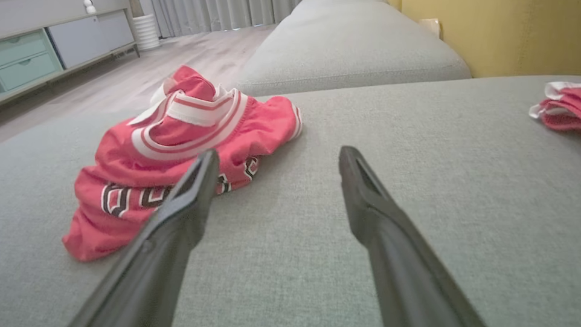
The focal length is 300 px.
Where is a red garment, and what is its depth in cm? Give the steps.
Pixel: (200, 117)
Opposite edges: (69, 251), (247, 96)
Size in the image = sqrt((247 - 69)^2 + (251 - 96)^2) = 236 px
True size: about 21.3 cm
Depth = focal length * true size / size in the image = 300 * 21.3 / 236 = 27.1 cm
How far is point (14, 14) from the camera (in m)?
2.264
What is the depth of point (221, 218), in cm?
24.9
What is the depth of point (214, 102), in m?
0.281
